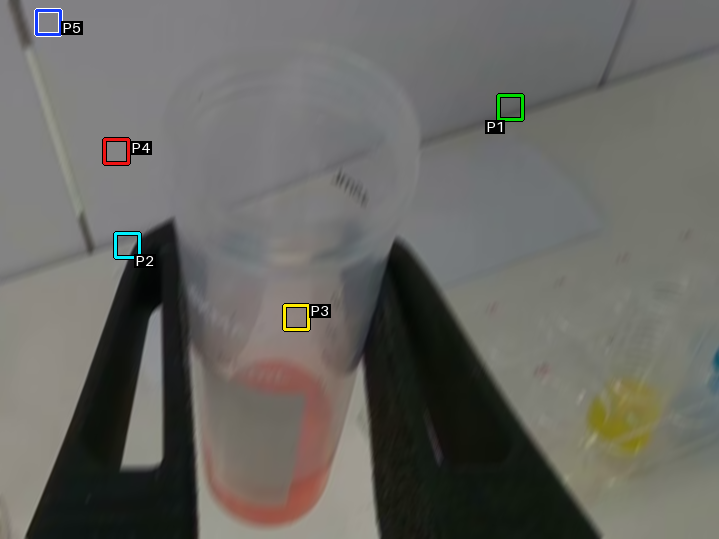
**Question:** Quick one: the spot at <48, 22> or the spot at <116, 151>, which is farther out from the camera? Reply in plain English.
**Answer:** The more distant is the spot at <116, 151>.

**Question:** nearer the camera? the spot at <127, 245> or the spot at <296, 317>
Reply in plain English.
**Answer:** I'd say the spot at <296, 317>.

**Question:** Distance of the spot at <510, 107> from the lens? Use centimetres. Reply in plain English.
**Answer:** It's about 55.7cm away.

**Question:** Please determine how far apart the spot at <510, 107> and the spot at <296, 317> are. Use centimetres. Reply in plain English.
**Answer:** The distance is about 48.6cm.

